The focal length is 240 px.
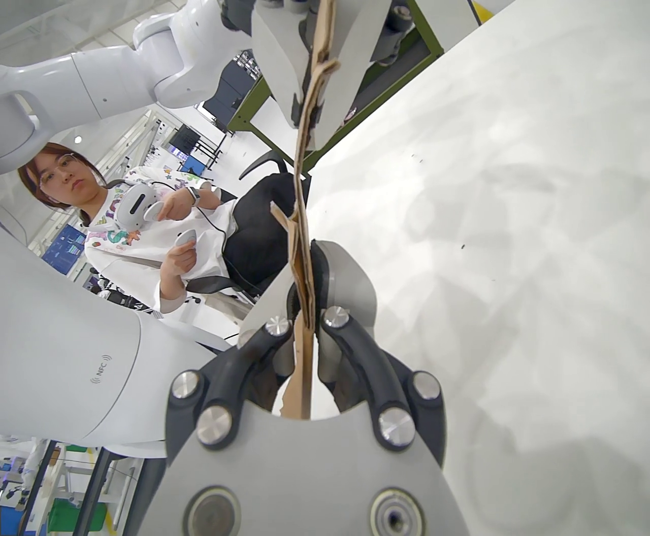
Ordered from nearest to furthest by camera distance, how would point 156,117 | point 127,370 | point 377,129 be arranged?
point 127,370, point 377,129, point 156,117

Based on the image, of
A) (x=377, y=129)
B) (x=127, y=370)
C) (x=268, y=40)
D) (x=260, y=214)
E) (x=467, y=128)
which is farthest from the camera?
(x=260, y=214)

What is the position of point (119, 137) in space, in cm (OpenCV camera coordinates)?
(-339.2, -189.5, 381.6)

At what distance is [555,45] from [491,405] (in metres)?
0.368

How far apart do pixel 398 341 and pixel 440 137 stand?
10.24 inches

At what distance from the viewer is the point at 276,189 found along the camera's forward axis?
1.849 ft

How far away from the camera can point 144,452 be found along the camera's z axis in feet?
1.176

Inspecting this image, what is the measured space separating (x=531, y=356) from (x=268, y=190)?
0.553 metres

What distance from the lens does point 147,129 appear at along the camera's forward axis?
13.020 ft

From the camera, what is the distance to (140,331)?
37.2 centimetres

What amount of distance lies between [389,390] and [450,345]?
0.566 feet

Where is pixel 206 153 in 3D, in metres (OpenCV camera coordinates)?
(-1.940, -1.635, 3.979)

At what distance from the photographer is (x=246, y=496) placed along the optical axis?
4.6 centimetres

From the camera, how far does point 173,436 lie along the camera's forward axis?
0.186ft

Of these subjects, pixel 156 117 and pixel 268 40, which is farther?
pixel 156 117

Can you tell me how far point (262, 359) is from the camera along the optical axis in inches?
2.81

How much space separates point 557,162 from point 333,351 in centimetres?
25.7

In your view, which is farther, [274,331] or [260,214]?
[260,214]

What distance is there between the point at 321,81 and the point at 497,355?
210 millimetres

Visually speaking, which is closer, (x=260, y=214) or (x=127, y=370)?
(x=127, y=370)

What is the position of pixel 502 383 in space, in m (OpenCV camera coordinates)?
(0.129, 0.095, 0.162)

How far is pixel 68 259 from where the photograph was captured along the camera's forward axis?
355.3 centimetres

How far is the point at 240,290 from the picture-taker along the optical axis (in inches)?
28.82
